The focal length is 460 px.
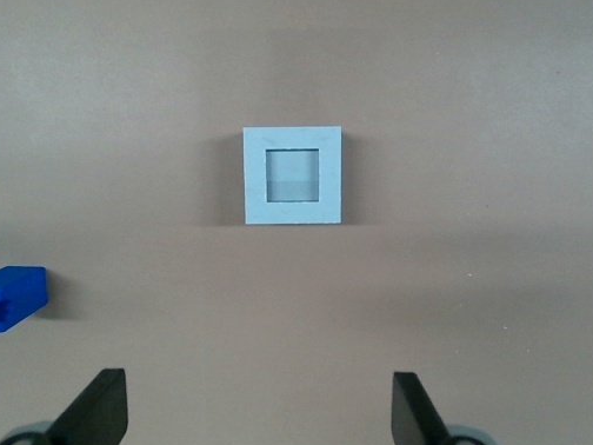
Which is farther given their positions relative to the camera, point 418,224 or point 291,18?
point 418,224

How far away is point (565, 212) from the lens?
0.512 meters

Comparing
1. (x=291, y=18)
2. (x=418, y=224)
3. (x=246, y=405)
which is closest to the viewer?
(x=291, y=18)

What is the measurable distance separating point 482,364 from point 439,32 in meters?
0.384

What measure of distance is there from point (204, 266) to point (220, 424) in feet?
0.646

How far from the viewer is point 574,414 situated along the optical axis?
553mm

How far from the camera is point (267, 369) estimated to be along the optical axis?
0.538 metres

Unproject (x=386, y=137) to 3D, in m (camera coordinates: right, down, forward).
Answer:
(0.098, -0.094, 0.495)

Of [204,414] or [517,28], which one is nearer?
[517,28]

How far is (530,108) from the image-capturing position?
49.2 cm

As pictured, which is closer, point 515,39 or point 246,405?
point 515,39

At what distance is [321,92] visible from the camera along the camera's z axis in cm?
48.6

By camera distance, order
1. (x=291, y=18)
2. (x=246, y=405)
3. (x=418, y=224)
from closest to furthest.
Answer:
1. (x=291, y=18)
2. (x=418, y=224)
3. (x=246, y=405)

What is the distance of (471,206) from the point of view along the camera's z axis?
50.9 cm

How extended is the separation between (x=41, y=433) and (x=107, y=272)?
44.6cm

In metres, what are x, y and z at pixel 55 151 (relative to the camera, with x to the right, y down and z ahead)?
(-0.264, -0.078, 0.493)

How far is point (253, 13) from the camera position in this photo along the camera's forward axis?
0.472 m

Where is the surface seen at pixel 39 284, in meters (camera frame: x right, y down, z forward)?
(-0.288, 0.069, 0.505)

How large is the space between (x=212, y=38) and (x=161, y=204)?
0.187m

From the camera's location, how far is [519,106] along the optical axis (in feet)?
1.613

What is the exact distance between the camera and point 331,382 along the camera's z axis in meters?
0.542

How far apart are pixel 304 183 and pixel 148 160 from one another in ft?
0.602
